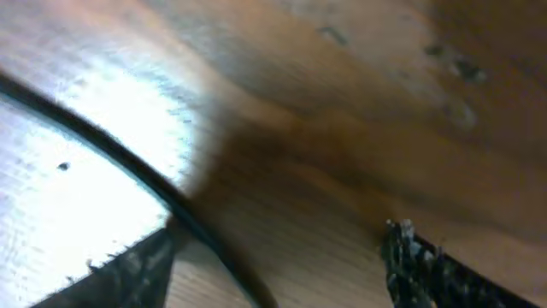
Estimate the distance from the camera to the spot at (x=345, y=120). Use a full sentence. From the viewpoint of this photo, the spot at (x=345, y=120) is 3.3 in away.
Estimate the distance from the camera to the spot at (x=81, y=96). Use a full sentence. From the viewpoint of this photo, the spot at (x=81, y=96) is 3.2 in away.
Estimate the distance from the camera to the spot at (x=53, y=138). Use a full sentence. From the viewpoint of this photo, the spot at (x=53, y=138) is 3.4 in away.
